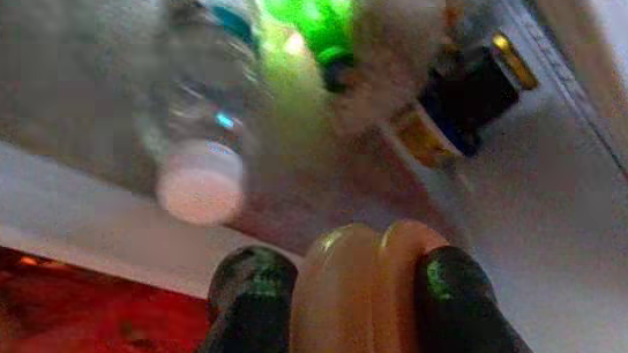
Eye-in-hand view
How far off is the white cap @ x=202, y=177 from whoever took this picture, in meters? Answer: approximately 0.164 meters
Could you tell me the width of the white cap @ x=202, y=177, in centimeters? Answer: approximately 2.9 centimeters
